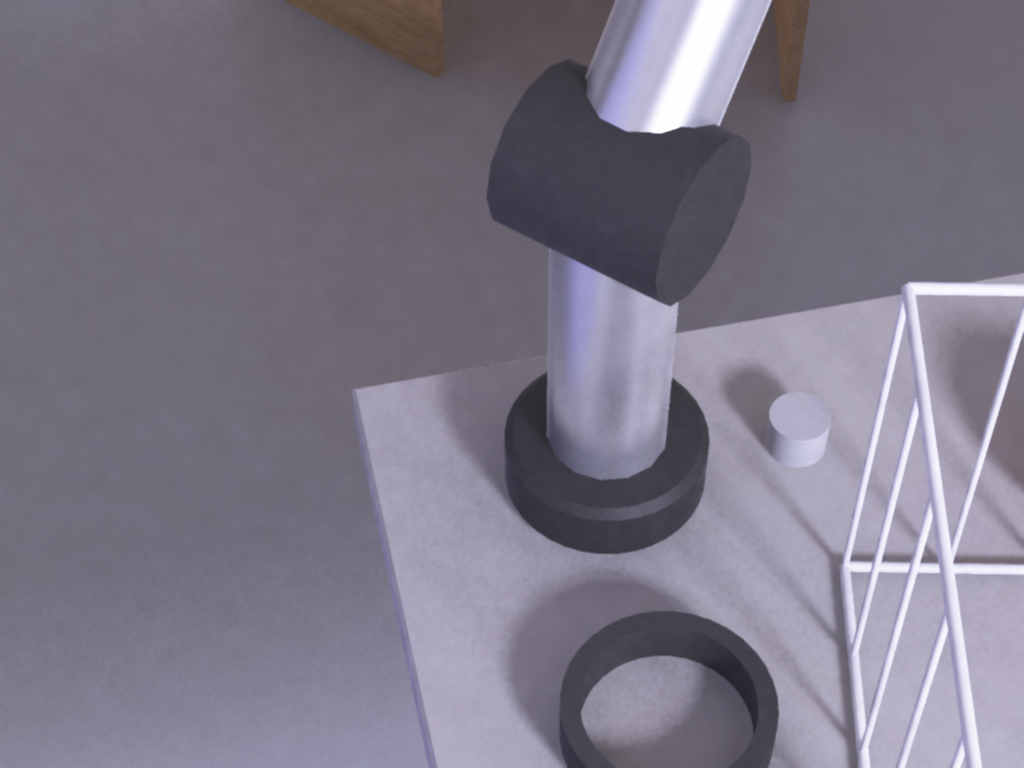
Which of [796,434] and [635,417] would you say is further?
[796,434]

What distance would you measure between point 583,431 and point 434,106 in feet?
4.243

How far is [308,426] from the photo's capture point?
1836 mm

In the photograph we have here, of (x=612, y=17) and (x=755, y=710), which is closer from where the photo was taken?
(x=612, y=17)

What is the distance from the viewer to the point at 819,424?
92.2 centimetres

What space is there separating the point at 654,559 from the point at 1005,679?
165 millimetres

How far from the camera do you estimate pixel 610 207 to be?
2.431 ft

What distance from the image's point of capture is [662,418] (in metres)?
0.874

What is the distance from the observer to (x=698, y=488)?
901 mm

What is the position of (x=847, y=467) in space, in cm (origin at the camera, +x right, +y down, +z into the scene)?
(16.1, 4.0, 93.3)

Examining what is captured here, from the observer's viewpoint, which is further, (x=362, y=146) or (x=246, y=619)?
(x=362, y=146)

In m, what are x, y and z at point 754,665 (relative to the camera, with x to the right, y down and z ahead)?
(0.105, 0.121, 0.837)

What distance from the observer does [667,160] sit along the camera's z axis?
2.412 feet

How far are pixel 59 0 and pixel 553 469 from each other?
59.72 inches

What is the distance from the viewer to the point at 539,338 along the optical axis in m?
1.902

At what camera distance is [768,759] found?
820 mm

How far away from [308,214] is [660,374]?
121.2 centimetres

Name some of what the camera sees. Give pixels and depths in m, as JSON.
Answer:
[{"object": "cap", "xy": [797, 429], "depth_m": 0.921}]
